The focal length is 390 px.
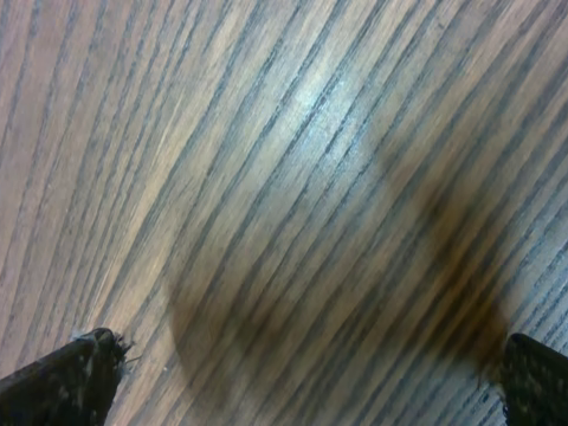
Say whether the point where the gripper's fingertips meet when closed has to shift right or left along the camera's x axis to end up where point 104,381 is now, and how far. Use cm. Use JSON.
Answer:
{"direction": "left", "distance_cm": 4.8}

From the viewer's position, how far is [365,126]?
3.85 inches

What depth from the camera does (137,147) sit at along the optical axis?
118 mm

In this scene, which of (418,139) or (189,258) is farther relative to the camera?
(189,258)

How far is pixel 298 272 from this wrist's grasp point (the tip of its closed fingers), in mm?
23

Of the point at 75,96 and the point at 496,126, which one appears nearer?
the point at 496,126

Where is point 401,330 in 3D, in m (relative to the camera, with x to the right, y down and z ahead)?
(0.033, 0.032, 0.103)

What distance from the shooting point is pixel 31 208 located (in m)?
0.133

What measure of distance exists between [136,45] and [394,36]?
0.072 metres

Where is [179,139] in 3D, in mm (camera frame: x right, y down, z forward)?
(-30, -21, 114)

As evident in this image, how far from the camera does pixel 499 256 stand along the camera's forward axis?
0.093 metres

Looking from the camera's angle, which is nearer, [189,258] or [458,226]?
[458,226]

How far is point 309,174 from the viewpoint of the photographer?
0.341ft

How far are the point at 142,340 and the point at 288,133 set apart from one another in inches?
3.23

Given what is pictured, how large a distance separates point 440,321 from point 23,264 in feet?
0.449

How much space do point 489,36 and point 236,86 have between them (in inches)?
2.56

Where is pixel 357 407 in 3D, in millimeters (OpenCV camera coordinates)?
(22, 57, 111)

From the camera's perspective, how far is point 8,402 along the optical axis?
0.215ft

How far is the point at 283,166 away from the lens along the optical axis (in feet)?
0.347

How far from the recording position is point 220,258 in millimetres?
116

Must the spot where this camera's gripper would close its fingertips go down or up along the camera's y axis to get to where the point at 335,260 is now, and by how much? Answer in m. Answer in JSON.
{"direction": "up", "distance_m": 0.021}

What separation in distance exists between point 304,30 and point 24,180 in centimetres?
10.3

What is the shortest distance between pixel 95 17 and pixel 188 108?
39 mm

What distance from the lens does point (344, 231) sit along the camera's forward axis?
4.08 inches

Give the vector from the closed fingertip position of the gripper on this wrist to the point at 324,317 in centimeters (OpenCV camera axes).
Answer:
(0.4, -0.5, 1.5)
